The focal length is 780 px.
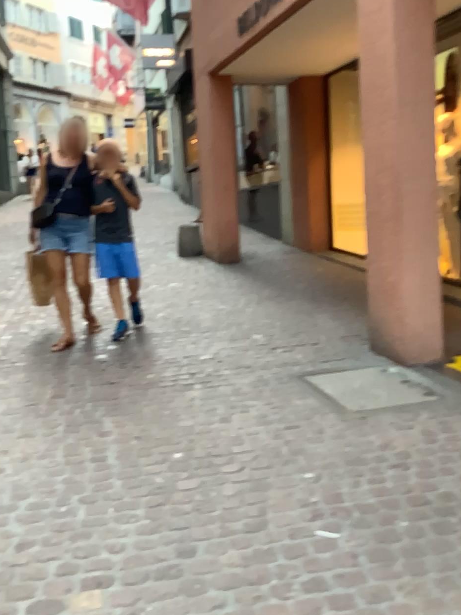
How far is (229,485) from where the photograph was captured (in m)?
3.21

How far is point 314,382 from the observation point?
4571mm

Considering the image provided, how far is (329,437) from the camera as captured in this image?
3.68m

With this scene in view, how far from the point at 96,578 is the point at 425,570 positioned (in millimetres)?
1054

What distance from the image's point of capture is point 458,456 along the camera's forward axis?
3.36 m

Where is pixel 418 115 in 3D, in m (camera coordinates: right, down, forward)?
(1.14, -1.17, 4.64)

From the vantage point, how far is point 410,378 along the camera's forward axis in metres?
4.60

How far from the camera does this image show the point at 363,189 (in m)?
4.87

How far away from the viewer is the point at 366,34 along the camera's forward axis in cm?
472

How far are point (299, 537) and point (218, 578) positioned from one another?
365 millimetres

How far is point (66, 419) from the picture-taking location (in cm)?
413

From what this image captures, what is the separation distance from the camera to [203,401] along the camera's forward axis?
14.2ft

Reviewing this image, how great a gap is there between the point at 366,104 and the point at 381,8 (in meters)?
0.58

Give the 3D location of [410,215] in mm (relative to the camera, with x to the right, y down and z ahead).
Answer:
(1110, -565, 4717)

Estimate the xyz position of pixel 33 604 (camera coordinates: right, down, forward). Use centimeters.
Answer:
(-60, 90, 245)
